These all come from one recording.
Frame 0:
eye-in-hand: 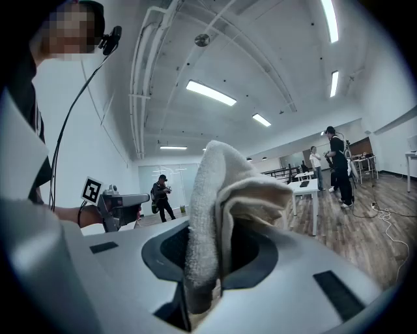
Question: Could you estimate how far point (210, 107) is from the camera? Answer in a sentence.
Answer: Relative to the camera, point (210, 107) sits at a depth of 3.29 metres.

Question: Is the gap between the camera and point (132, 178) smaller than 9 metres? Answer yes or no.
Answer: yes

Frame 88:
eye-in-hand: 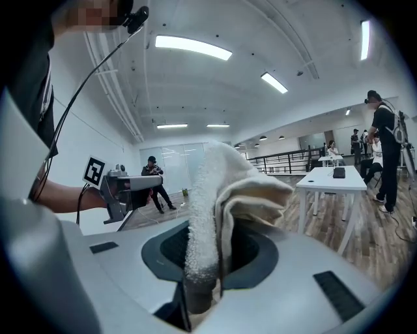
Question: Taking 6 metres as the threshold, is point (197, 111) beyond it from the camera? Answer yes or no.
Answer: no

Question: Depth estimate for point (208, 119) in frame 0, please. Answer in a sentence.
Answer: In camera coordinates, point (208, 119) in frame 0 has a depth of 3.95 metres.

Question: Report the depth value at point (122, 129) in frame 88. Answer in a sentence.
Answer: Point (122, 129) in frame 88 has a depth from the camera of 2.78 metres.

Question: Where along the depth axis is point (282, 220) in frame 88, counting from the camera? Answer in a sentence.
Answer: Point (282, 220) in frame 88 appears at a camera distance of 1.28 metres.

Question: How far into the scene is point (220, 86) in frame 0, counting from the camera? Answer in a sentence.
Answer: Point (220, 86) in frame 0 appears at a camera distance of 2.34 metres.

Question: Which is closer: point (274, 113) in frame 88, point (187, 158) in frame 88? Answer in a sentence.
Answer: Measured from the camera, the closer of point (274, 113) in frame 88 and point (187, 158) in frame 88 is point (274, 113) in frame 88.

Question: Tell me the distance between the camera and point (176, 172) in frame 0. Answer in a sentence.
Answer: The estimated depth of point (176, 172) in frame 0 from the camera is 5.30 metres.

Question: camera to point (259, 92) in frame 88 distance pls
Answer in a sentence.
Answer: The range from the camera to point (259, 92) in frame 88 is 3.17 metres.

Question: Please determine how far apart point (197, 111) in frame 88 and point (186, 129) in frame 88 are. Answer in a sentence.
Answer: The distance from point (197, 111) in frame 88 to point (186, 129) in frame 88 is 1.15 metres.

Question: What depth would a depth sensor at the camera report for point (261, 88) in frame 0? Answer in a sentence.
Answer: The distance between the camera and point (261, 88) in frame 0 comes out to 2.41 metres.

